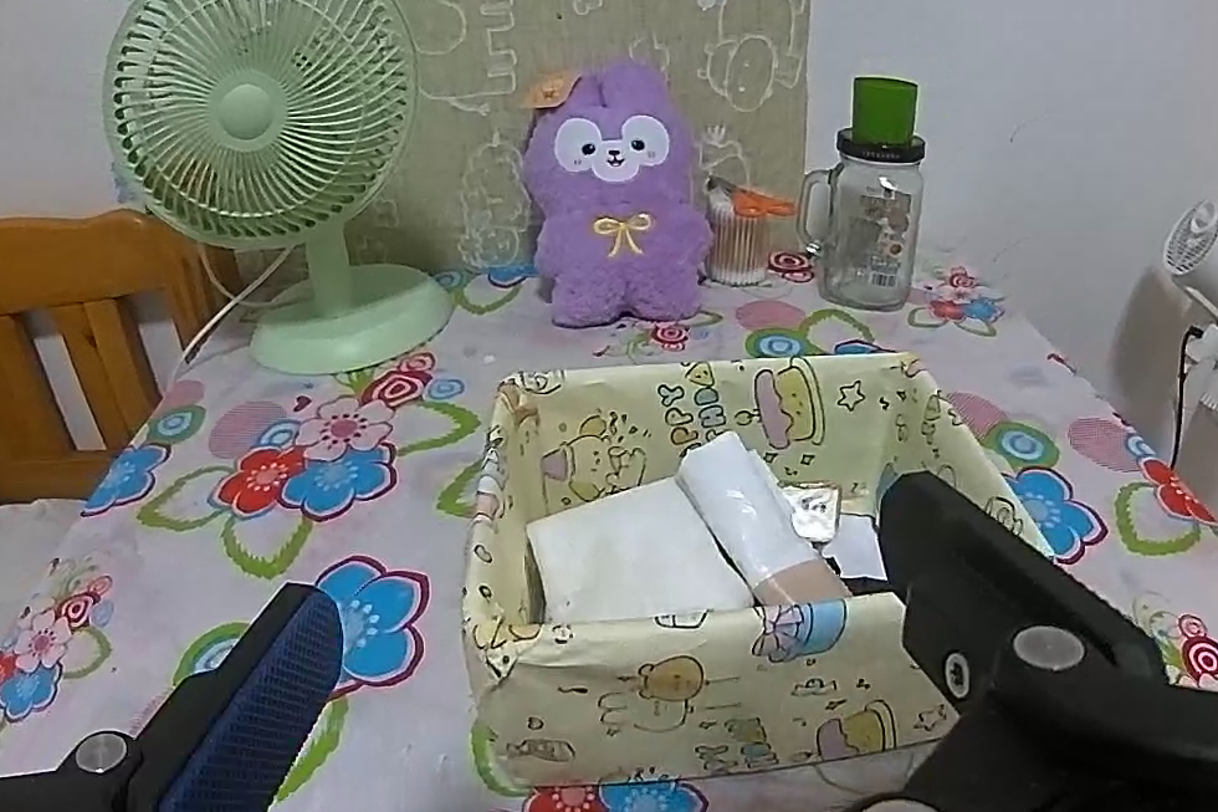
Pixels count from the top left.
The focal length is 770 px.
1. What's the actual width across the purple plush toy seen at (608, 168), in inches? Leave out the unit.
4.9
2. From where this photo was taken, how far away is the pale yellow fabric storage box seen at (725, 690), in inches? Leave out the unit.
8.8
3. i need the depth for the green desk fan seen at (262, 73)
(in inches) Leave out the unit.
15.3
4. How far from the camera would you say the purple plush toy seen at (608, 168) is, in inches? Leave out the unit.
22.6
